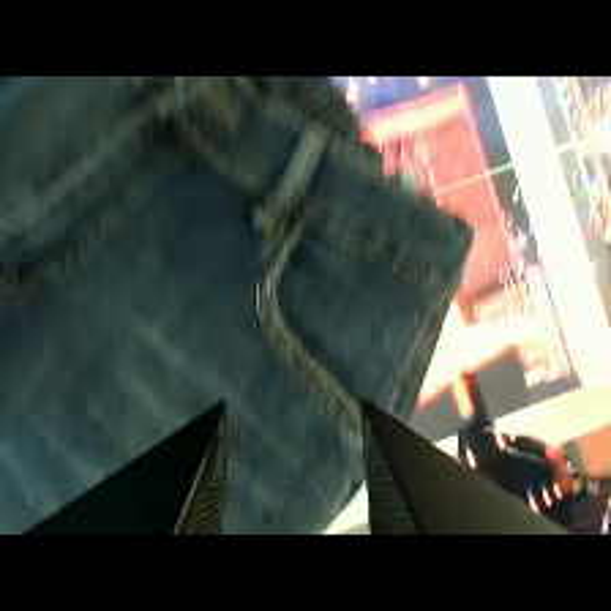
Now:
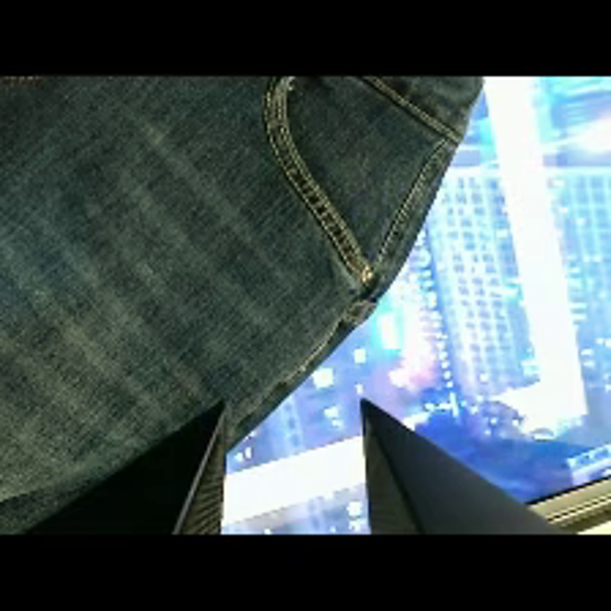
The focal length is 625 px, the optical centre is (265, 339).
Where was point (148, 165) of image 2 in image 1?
[146, 362]
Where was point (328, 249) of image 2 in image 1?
[332, 424]
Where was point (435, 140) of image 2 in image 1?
[431, 292]
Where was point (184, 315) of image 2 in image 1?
hidden
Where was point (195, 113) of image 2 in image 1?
[188, 305]
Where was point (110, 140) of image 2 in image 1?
[107, 343]
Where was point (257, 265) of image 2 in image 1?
[262, 445]
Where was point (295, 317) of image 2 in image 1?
[304, 492]
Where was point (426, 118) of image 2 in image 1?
[421, 274]
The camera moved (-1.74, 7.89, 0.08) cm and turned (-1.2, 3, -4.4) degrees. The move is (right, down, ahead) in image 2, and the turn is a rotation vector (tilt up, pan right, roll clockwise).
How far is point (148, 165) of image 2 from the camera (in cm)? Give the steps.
Same point in image 1: (146, 362)
Lens distortion: small
Corrected for the turn = (146, 362) rotated by (1.2, -3, 4.4) degrees = (111, 339)
Parallax in y = 339 − 165 = 174 px
Pixels from centre = 339 − 339 = 0 px
Depth = (focal length × move down − pixels from centre × move ahead) ÷ parallax = (625 × 7.89 − 0 × 0.08) ÷ 174 = (4931.25 − 0) ÷ 174 = 4931.25 ÷ 174 = 28.3 cm
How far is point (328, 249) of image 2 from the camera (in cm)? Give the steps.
Same point in image 1: (332, 424)
Lens distortion: small
Corrected for the turn = (332, 424) rotated by (1.2, -3, 4.4) degrees = (293, 414)
Parallax in y = 414 − 249 = 165 px
Pixels from centre = 414 − 339 = 75 px
Depth = (focal length × move down − pixels from centre × move ahead) ÷ parallax = (625 × 7.89 − 75 × 0.08) ÷ 165 = (4931.25 − 6) ÷ 165 = 4925.25 ÷ 165 = 29.9 cm
